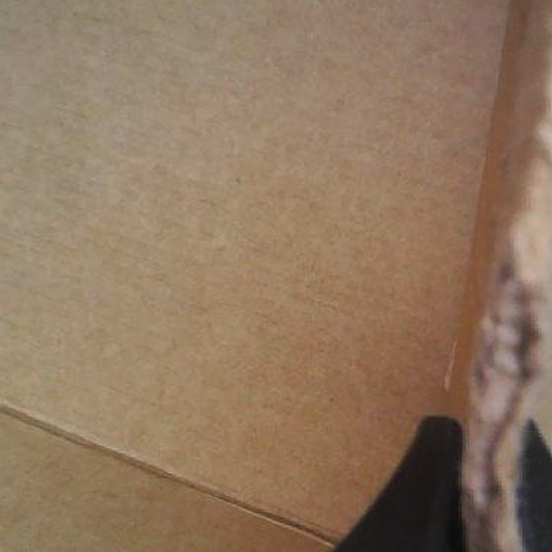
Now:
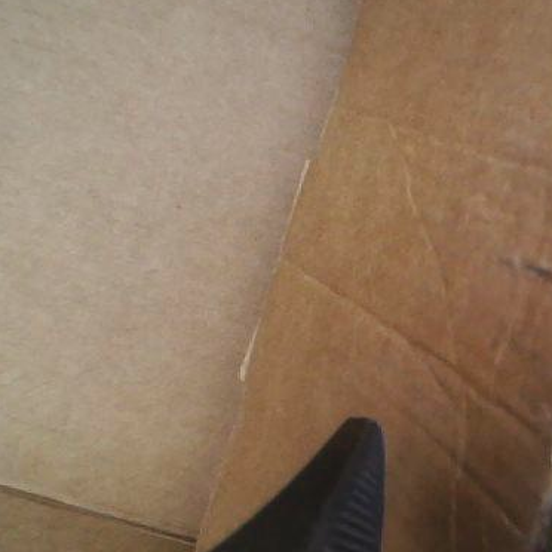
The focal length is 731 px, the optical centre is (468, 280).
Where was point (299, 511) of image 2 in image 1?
on the gripper
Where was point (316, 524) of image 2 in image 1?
on the gripper
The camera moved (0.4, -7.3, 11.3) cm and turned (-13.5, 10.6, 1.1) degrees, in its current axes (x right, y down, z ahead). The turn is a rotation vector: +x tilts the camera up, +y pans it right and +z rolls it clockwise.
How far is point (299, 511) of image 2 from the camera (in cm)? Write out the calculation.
Match in image 1: it moves with the camera, so can't triangulate
Estimated depth ≈ 8.8 cm
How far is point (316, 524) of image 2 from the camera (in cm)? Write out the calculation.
Match in image 1: it moves with the camera, so can't triangulate
Estimated depth ≈ 8.5 cm
